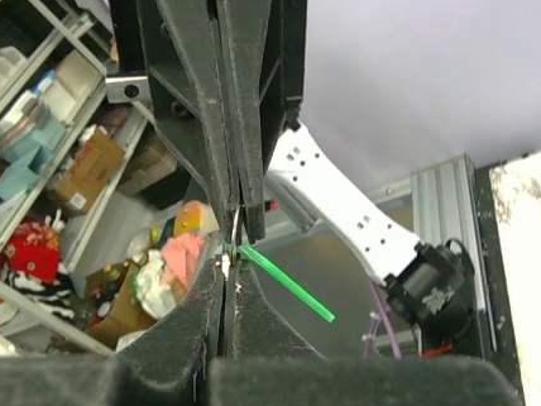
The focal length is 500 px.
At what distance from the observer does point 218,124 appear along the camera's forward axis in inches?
5.43

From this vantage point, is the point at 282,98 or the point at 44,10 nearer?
the point at 282,98

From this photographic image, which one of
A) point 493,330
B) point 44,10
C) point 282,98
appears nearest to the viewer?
point 282,98

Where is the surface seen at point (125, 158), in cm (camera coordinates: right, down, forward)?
(-74.5, -22.7, 252.3)

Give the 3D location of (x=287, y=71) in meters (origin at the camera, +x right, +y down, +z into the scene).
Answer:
(0.007, -0.052, 0.197)

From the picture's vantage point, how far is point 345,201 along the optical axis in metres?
0.553

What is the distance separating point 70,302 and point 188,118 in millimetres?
2017

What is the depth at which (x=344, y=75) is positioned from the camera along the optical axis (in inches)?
29.04

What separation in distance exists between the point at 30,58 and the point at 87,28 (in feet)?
1.213

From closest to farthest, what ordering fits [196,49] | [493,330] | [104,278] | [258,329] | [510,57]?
[258,329] < [196,49] < [493,330] < [510,57] < [104,278]

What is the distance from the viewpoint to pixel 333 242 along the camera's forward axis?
0.876 metres

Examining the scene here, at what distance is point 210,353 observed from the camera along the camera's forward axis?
0.265ft

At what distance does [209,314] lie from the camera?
0.097 metres

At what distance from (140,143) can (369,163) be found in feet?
6.852

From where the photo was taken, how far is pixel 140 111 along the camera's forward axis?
2718 mm

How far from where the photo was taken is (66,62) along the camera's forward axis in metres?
2.495

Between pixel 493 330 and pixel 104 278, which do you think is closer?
pixel 493 330

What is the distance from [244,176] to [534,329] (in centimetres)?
55.4

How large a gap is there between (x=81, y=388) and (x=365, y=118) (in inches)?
30.98

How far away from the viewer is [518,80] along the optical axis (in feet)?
2.268

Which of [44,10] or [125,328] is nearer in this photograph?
[125,328]

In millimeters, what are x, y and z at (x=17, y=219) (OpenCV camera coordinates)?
(-1028, 67, 1964)

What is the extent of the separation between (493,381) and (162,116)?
0.174 m
